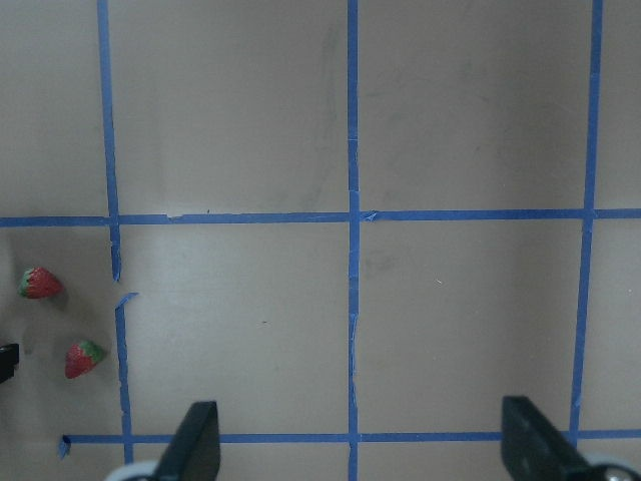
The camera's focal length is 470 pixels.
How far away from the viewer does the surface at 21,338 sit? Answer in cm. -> 48.7 cm
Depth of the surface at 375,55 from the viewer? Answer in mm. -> 451 mm
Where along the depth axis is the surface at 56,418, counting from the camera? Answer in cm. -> 49.7 cm
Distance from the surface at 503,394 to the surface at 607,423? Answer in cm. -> 11.8 cm
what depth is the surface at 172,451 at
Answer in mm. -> 116 mm
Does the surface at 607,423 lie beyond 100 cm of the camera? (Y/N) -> N
